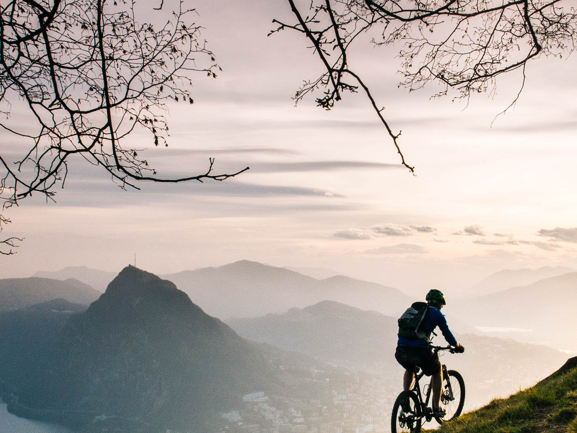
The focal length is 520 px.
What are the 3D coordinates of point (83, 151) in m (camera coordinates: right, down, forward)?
(-1.31, -0.39, 3.82)

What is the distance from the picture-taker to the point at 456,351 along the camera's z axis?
8.83 metres

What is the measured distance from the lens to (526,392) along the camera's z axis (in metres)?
8.97

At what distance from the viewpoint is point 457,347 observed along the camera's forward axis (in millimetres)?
8854

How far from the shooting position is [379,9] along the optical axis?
384 centimetres

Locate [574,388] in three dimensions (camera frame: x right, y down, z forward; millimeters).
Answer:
(4931, 2954, 7970)

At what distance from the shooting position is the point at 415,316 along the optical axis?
9292mm

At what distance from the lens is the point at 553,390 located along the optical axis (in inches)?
319

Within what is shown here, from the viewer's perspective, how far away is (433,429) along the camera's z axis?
9.14 metres

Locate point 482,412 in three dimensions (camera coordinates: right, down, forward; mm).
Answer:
(3608, 3639, 8797)

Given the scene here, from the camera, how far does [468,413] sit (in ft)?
31.1

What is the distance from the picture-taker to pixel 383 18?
391cm
